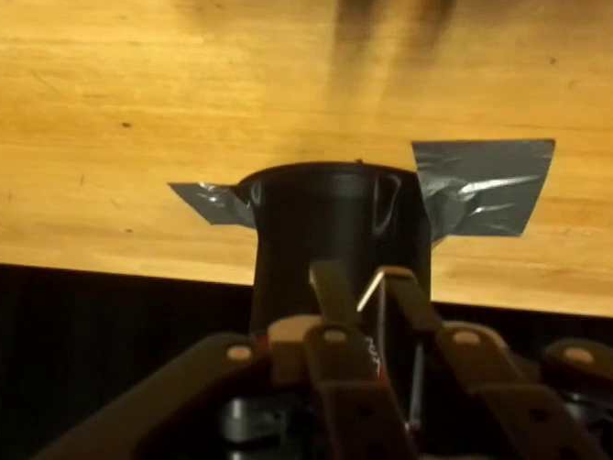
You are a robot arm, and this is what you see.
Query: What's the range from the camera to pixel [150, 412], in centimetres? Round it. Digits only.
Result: 10
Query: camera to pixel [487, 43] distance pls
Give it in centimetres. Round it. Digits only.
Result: 19
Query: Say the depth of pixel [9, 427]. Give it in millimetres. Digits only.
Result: 651
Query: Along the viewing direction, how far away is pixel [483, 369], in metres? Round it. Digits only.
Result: 0.12
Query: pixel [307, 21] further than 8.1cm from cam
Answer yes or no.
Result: Yes.
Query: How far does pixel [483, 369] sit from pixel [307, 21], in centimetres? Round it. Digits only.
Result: 11
